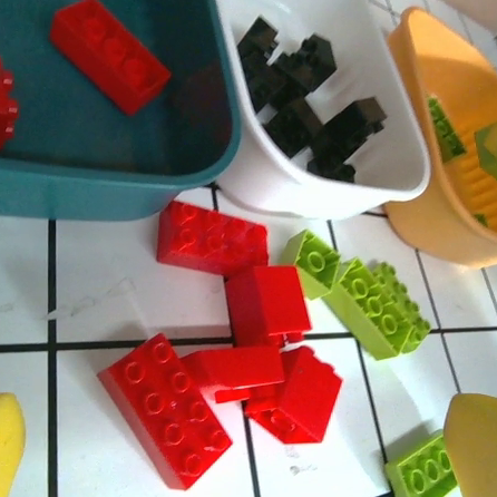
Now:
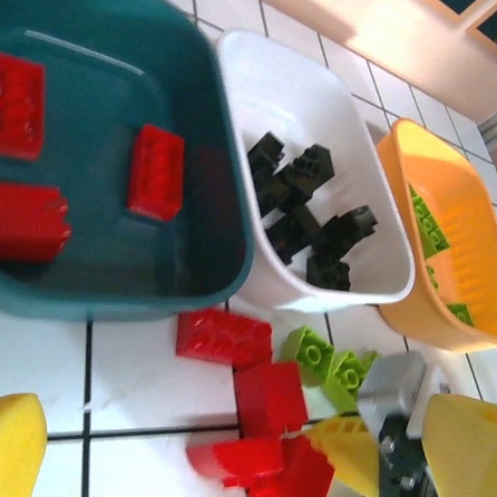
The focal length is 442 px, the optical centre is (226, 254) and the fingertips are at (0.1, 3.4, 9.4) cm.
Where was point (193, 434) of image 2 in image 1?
[180, 347]
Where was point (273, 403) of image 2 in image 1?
[271, 309]
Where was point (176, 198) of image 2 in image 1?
[151, 82]
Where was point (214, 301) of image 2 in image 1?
[199, 181]
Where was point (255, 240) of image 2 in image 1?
[242, 112]
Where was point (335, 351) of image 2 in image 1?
[341, 260]
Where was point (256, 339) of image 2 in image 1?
[250, 242]
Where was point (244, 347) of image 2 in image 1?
[236, 249]
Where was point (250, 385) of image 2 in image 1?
[243, 291]
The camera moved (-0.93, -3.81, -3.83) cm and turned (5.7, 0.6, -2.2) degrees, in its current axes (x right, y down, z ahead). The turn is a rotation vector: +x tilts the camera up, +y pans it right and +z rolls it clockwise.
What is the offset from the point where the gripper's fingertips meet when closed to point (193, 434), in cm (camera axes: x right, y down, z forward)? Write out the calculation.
Same point in image 1: (180, 347)
Lens distortion: small
Corrected for the turn = (180, 347) rotated by (-5.7, -0.6, 2.2) degrees = (170, 392)
Disparity in y = 392 - 434 = -42 px
Pixels from centre = 392 - 254 = 138 px
Depth = (focal length * move down - pixels from centre * move ahead) / disparity = (442 * (-3.81) - 138 * (-3.83)) / (-42) = (-1684.02 - (-528.54)) / (-42) = -1155.48 / (-42) = 27.5 cm
Right of the camera = (x - centre x) * depth / focal length = (193 - 226) * 27.5 / 442 = -2.1 cm
Down from the camera = (y - centre y) * depth / focal length = (434 - 254) * 27.5 / 442 = 11.2 cm
From the fingertips = (right, down, depth) - fingertips = (-2.1, 11.2, 27.5) - (0.1, 3.4, 9.4) = (-2.2, 7.8, 18.1) cm
Would closing now pinch that exact spot? no
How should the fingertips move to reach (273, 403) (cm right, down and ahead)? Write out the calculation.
Same point in image 1: (271, 309)
Lens distortion: small
Corrected for the turn = (271, 309) rotated by (-5.7, -0.6, 2.2) degrees = (264, 356)
Disparity in y = 356 - 403 = -47 px
Pixels from centre = 356 - 254 = 102 px
Depth = (focal length * move down - pixels from centre * move ahead) / disparity = (442 * (-3.81) - 102 * (-3.83)) / (-47) = (-1684.02 - (-390.66)) / (-47) = -1293.36 / (-47) = 27.5 cm
Right of the camera = (x - centre x) * depth / focal length = (273 - 226) * 27.5 / 442 = 2.9 cm
Down from the camera = (y - centre y) * depth / focal length = (403 - 254) * 27.5 / 442 = 9.3 cm
From the fingertips = (right, down, depth) - fingertips = (2.9, 9.3, 27.5) - (0.1, 3.4, 9.4) = (2.8, 5.9, 18.1) cm
Would closing now pinch that exact spot? no
